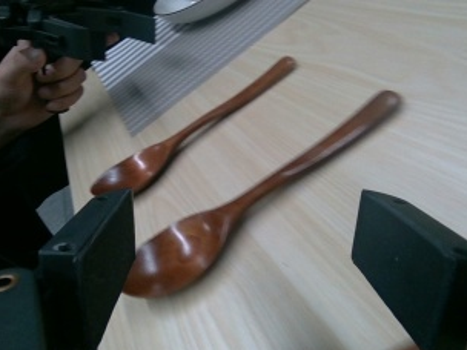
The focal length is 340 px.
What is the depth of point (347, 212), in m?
0.160
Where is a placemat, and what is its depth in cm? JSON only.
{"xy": [149, 72], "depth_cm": 40.2}
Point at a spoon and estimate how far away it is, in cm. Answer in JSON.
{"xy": [174, 257], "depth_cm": 18.0}
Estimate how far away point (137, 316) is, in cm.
18.2
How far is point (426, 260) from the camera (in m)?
0.070
